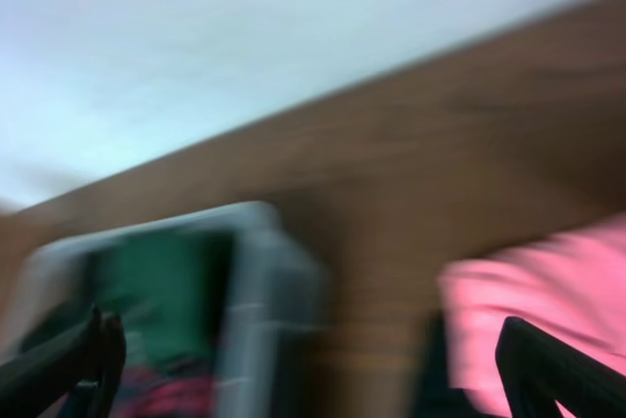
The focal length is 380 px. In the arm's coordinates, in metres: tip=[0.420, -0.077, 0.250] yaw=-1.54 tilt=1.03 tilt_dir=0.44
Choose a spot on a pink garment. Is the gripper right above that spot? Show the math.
Pink garment: at (590, 283)
Going straight down, the gripper lands at: (488, 383)
Gap right in the picture ≈ 0.077 m
Gap up in the picture ≈ 0.059 m
Picture right, in the arm's axes = (cos(yaw), sin(yaw)) = (cos(-1.54), sin(-1.54)) = (0.031, -1.000)
Picture up, in the arm's axes = (-sin(yaw), cos(yaw)) = (1.000, 0.031)
Move = gap right × picture right + gap up × picture up = 0.077 × (0.031, -1.000) + 0.059 × (1.000, 0.031) = (0.061, -0.075) m
Goal = tip + move = (0.420, -0.077) + (0.061, -0.075) = (0.481, -0.152) m
Distance to move = √(0.061² + (-0.075)²) = 0.097 m
Lined up (within 0.02 m)? 0.097 ≥ 0.02, so no
